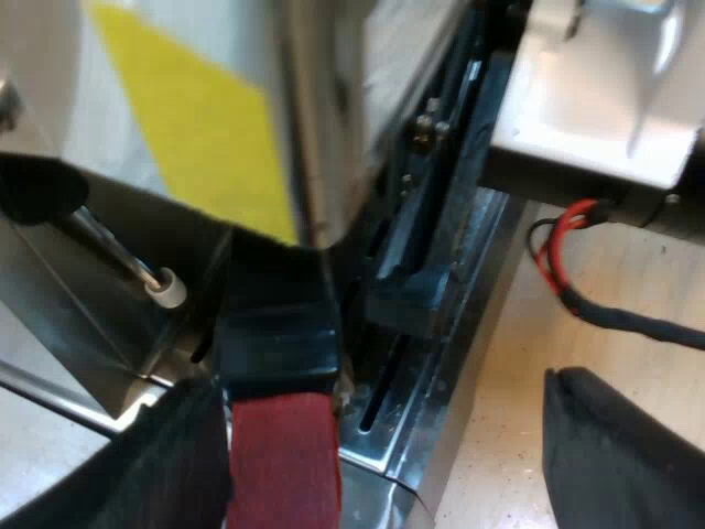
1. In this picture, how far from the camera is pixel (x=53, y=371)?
0.279 meters
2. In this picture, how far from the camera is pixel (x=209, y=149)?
0.102 meters
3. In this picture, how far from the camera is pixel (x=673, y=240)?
0.385 meters
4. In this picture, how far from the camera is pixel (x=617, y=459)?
0.090 meters
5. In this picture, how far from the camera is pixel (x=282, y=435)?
0.126 meters
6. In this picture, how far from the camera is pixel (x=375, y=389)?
0.279 meters
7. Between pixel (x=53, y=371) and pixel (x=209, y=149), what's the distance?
0.214 meters
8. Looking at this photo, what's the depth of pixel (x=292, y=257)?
0.142 meters
